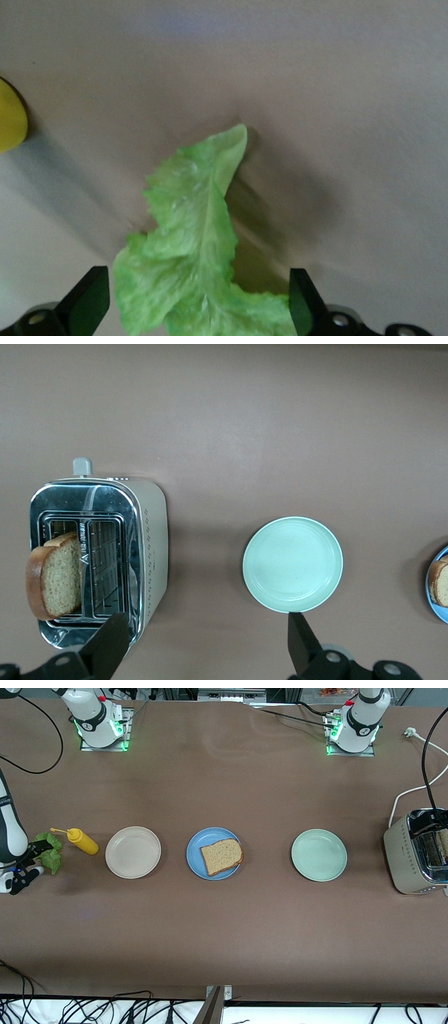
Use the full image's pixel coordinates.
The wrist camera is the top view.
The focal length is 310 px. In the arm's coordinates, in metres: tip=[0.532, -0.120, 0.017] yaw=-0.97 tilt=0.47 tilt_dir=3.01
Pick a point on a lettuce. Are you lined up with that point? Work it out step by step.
Lettuce: at (197, 234)
Spot straight below the gripper: (202, 275)
Error right in the image ≈ -0.004 m
Error up in the image ≈ 0.023 m
Image right, in the arm's axes = (cos(yaw), sin(yaw)) = (cos(-0.97), sin(-0.97)) = (0.565, -0.825)
Image up, in the arm's axes = (-sin(yaw), cos(yaw)) = (0.825, 0.565)
Move = error right * image right + error up * image up = -0.004 * (0.565, -0.825) + 0.023 * (0.825, 0.565) = (0.017, 0.016) m
Goal = tip + move = (0.532, -0.120) + (0.017, 0.016) = (0.549, -0.104) m
Length of the move = sqrt(0.017^2 + 0.016^2) = 0.023 m
Lined up (within 0.02 m)? 0.023 >= 0.02, so no
